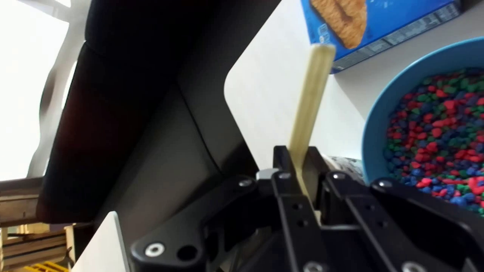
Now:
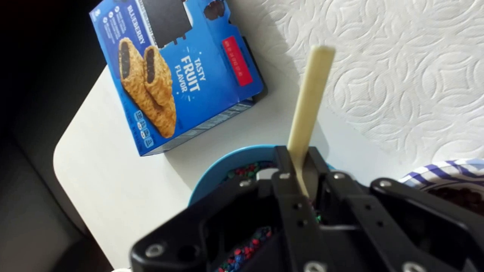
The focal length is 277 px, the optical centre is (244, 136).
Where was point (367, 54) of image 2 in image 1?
out of view
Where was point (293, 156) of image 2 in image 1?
on the gripper
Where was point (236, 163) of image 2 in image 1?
[439, 65]
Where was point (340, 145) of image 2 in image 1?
out of view
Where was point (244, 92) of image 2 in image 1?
out of view
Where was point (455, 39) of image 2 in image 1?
out of view
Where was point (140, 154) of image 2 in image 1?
hidden
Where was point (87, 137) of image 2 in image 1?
[257, 63]
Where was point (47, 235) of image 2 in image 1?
[192, 166]
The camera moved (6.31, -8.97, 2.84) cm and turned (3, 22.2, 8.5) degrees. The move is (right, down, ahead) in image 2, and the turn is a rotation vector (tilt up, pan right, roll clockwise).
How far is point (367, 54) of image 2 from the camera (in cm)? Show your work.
Match in image 1: out of view, so can't triangulate
Depth ≈ 25.8 cm
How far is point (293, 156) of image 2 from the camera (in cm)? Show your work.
Match in image 1: it moves with the camera, so can't triangulate
Depth ≈ 16.1 cm
